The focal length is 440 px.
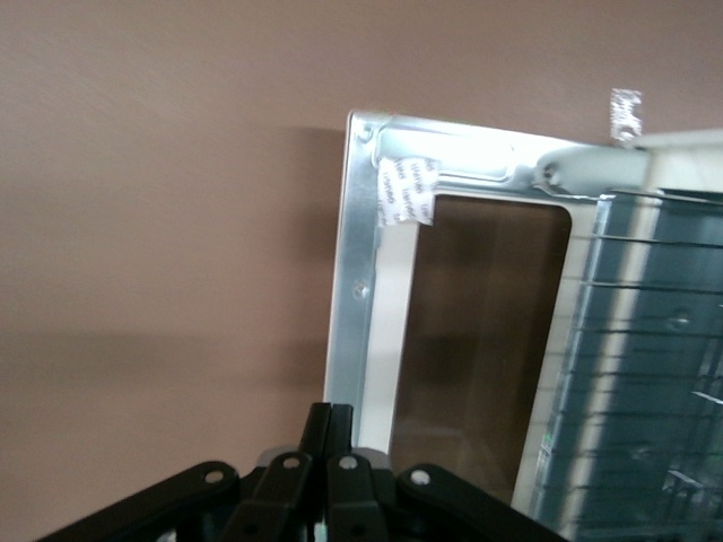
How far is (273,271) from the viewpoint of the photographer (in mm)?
256

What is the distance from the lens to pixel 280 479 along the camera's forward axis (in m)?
0.10

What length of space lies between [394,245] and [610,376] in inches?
5.73

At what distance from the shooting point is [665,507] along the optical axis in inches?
10.63

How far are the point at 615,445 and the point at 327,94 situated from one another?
26.2cm

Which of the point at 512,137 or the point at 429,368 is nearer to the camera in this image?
the point at 512,137

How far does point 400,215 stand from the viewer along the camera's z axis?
21.7 centimetres

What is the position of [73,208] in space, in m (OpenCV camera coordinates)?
(-0.155, -0.034, 0.228)

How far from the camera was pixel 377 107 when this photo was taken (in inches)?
9.62

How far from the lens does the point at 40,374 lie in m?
0.25

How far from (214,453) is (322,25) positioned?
263 mm

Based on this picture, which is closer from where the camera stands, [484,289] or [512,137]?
[512,137]

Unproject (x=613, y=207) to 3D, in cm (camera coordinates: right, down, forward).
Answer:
(13.2, -3.4, 23.1)

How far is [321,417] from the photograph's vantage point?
0.14 metres

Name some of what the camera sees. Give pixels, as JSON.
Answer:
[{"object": "wire rack", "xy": [655, 374]}]

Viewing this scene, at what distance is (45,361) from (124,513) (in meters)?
0.20

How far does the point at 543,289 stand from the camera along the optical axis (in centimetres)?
28.6
